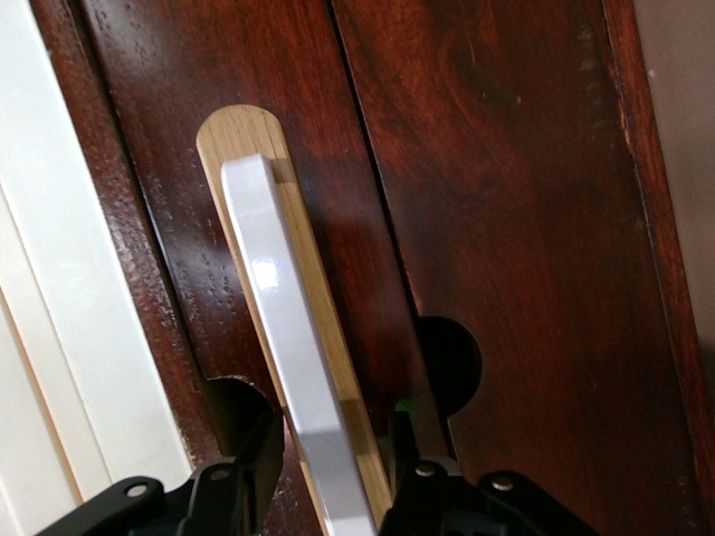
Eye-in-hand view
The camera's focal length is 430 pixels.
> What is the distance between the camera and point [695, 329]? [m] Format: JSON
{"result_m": 0.176}
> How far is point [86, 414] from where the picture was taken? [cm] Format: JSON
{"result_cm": 15.6}
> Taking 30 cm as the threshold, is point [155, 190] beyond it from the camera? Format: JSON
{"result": false}
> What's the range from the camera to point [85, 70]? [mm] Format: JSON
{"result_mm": 143}
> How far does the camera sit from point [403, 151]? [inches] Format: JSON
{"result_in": 6.2}
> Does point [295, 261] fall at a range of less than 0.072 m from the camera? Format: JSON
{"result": false}
